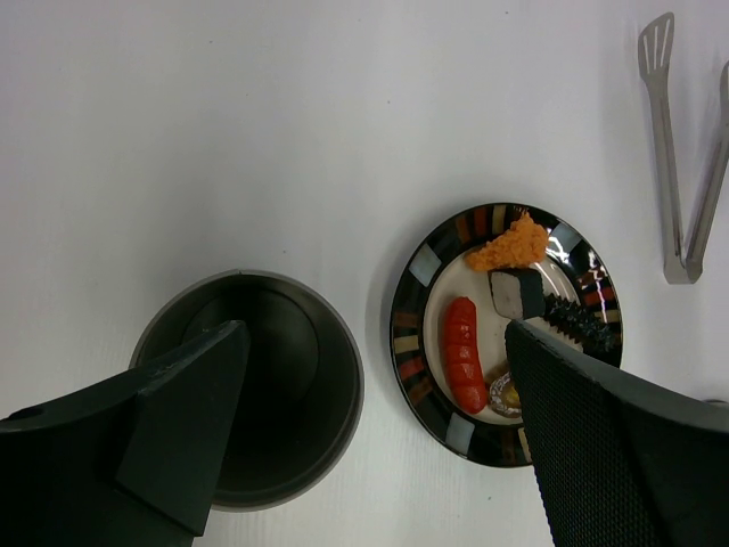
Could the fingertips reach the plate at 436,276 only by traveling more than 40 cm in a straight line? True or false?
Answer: false
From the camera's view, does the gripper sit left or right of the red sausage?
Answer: left
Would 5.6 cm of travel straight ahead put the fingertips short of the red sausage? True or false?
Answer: true
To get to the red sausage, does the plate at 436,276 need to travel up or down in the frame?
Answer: down
